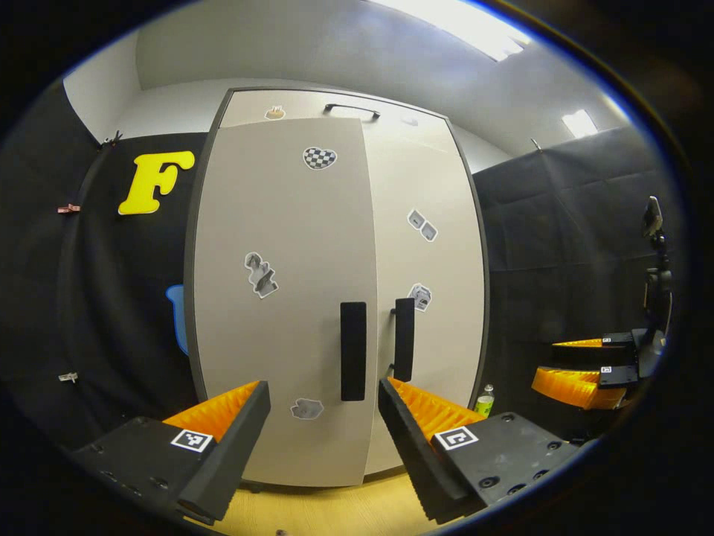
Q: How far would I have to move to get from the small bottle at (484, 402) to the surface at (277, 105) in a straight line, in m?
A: ~1.113 meters
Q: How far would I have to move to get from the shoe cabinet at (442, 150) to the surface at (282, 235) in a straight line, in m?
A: ~0.430 meters
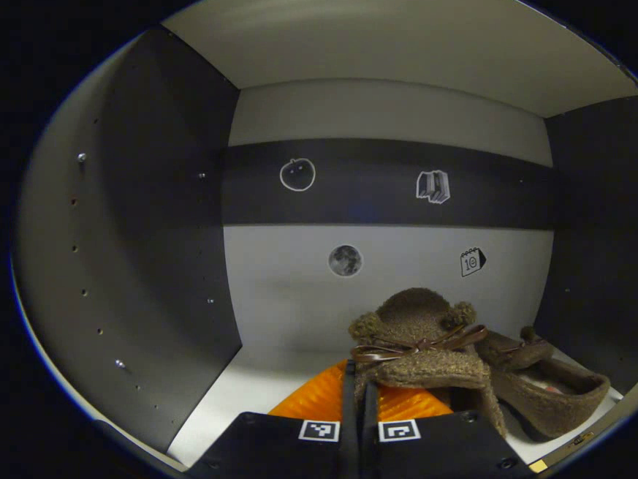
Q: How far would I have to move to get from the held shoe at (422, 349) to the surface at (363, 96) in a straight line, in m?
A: ~0.313 meters
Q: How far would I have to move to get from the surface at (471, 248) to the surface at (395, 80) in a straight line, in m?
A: ~0.279 meters
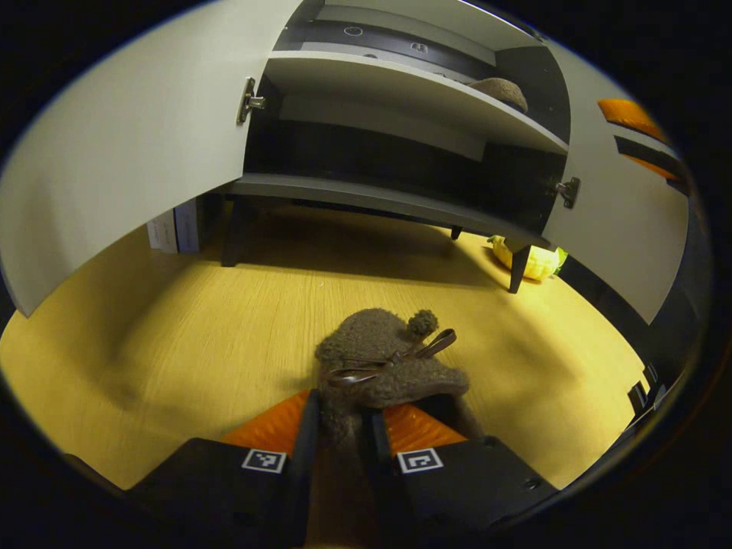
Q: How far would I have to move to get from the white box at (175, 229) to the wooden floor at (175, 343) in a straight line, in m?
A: ~0.200 meters
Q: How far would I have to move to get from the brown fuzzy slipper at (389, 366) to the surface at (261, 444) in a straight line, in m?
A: ~0.080 meters
